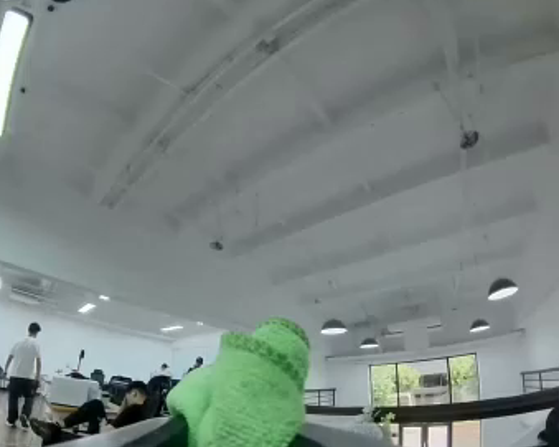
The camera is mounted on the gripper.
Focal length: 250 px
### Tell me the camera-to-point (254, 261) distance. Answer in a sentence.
Point (254, 261) lies at roughly 4.67 meters from the camera.

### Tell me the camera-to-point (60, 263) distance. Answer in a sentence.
Point (60, 263) lies at roughly 2.35 meters from the camera.

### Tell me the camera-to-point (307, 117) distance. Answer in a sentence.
Point (307, 117) lies at roughly 2.61 meters from the camera.

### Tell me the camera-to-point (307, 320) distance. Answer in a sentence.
Point (307, 320) lies at roughly 5.92 meters from the camera.

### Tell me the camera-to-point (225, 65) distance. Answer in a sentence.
Point (225, 65) lies at roughly 1.89 meters from the camera.

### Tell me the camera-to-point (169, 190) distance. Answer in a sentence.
Point (169, 190) lies at roughly 3.19 meters from the camera.

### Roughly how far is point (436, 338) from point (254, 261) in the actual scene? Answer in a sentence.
distance from point (436, 338) to point (254, 261) is roughly 4.62 meters

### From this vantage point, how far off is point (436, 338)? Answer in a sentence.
Seen from the camera, point (436, 338) lies at a depth of 5.15 meters.

